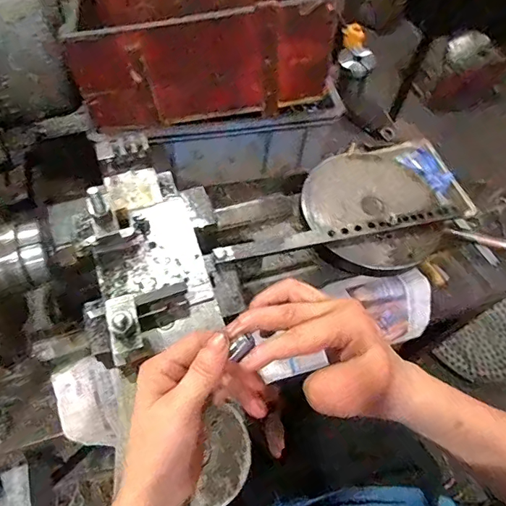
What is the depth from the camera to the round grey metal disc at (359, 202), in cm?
58.2
